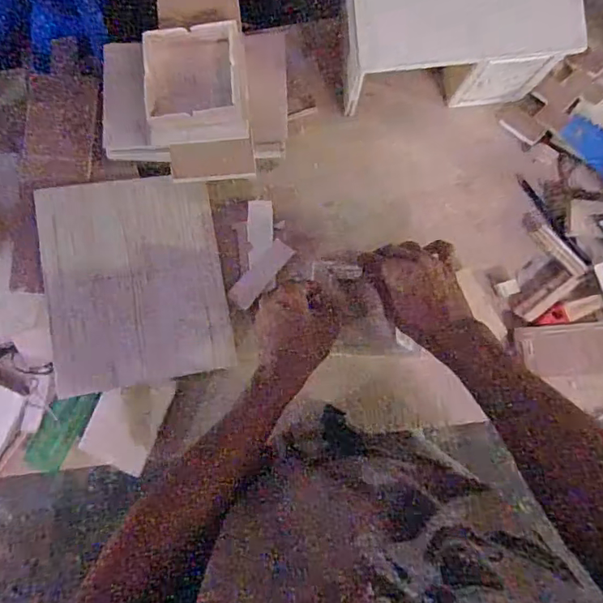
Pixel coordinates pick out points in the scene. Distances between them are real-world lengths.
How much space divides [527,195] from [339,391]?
0.328 m

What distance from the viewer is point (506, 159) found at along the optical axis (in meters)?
0.613

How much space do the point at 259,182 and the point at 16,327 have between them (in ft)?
1.132

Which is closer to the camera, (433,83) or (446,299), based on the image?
(446,299)

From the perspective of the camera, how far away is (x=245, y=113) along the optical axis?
1.756ft

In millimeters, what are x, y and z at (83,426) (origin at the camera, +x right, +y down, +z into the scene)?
(-265, 152, 585)

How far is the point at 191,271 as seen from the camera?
58.2cm

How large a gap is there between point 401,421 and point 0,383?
0.483 m

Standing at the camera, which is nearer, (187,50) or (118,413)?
(187,50)

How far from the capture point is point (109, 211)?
1.856 feet

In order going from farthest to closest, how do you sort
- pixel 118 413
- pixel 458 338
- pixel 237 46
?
pixel 118 413
pixel 237 46
pixel 458 338

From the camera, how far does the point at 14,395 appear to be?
57.5cm

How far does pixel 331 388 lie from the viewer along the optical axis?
23.41 inches

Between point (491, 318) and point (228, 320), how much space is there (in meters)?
0.311

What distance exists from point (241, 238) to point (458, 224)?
262 millimetres

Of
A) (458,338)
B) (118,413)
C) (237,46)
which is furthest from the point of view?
(118,413)

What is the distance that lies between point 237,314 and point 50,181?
0.281 metres

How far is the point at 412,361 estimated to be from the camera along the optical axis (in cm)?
60.0

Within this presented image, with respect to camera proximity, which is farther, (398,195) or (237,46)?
(398,195)

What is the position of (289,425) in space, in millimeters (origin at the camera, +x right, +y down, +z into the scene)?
(-15, 145, 585)

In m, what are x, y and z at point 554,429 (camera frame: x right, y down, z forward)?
(0.201, 0.101, 0.416)

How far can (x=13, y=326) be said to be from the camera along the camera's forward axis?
0.568 meters

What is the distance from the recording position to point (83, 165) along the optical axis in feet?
1.938
